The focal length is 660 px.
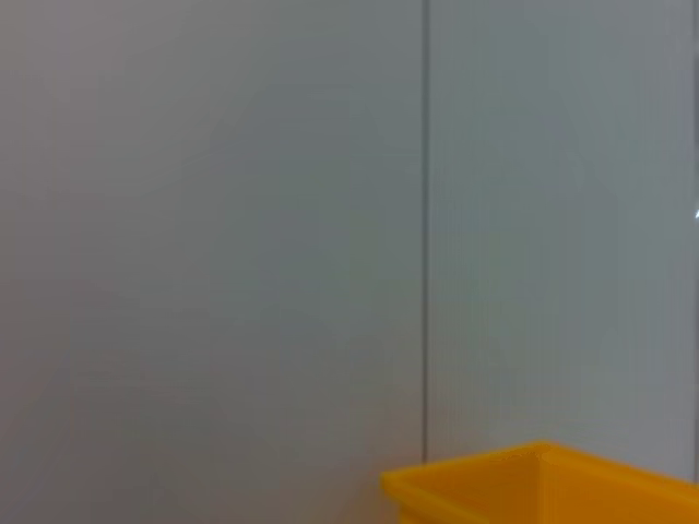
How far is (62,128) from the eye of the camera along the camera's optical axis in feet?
1.00

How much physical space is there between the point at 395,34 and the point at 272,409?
0.25 m

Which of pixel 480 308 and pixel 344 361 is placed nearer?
pixel 344 361

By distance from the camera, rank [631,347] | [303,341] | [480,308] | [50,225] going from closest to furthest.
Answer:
[50,225] < [303,341] < [480,308] < [631,347]

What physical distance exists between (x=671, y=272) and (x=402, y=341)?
1.181ft

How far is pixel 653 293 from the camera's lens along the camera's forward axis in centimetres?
63.3

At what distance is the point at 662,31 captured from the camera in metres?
0.64

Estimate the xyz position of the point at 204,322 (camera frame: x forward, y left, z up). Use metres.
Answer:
(0.346, 0.071, -0.030)

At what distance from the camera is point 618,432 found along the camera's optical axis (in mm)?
594

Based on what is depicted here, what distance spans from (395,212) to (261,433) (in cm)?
16.2

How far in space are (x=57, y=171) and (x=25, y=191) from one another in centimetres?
1.6

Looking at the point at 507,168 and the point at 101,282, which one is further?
the point at 507,168

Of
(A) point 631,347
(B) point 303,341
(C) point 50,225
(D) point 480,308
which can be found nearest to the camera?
(C) point 50,225

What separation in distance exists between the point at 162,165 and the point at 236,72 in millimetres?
68

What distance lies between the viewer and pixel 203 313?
346 millimetres

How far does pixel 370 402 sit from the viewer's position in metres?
0.41

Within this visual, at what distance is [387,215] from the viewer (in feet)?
1.39

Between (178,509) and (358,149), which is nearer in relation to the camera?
(178,509)

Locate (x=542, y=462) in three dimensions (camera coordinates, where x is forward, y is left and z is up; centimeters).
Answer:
(44.5, -13.3, -13.1)

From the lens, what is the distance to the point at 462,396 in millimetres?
466

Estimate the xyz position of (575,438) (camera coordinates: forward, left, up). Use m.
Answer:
(0.551, -0.191, -0.143)

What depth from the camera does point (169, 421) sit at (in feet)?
1.10

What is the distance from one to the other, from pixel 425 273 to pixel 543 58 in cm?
21.1
